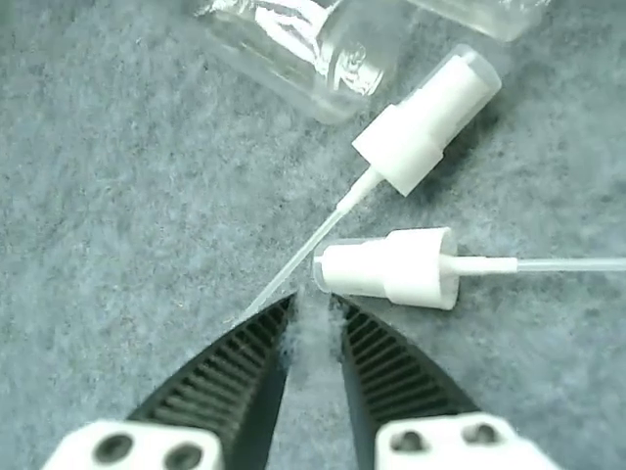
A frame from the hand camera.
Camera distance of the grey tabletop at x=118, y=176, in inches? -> around 7.8 inches
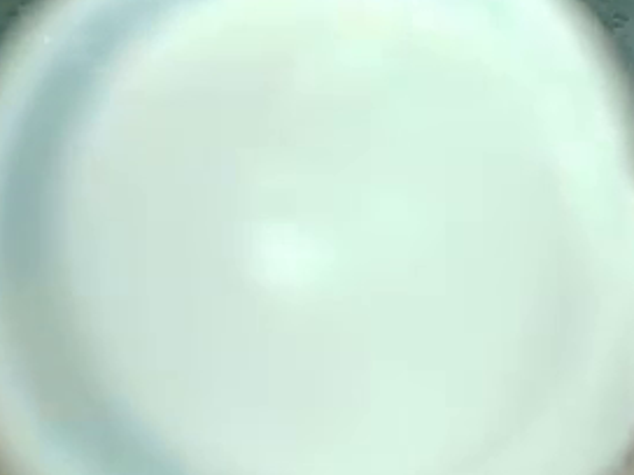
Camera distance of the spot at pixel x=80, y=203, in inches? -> around 3.4 inches
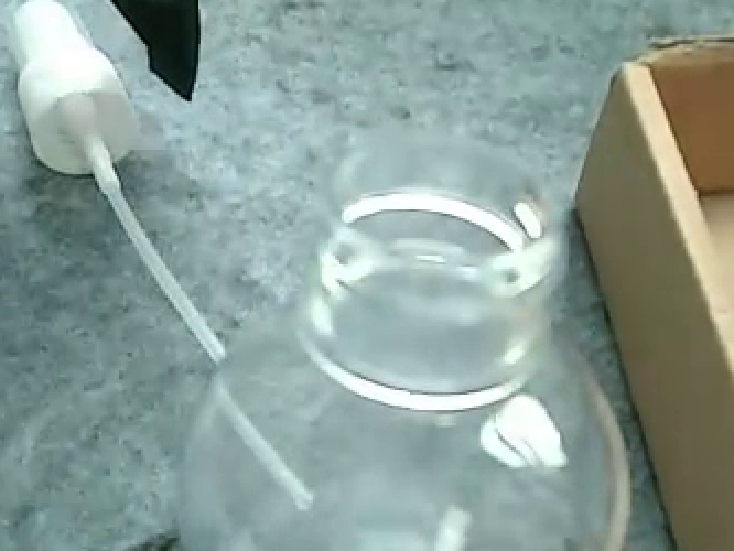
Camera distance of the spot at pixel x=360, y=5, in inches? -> around 10.2 inches
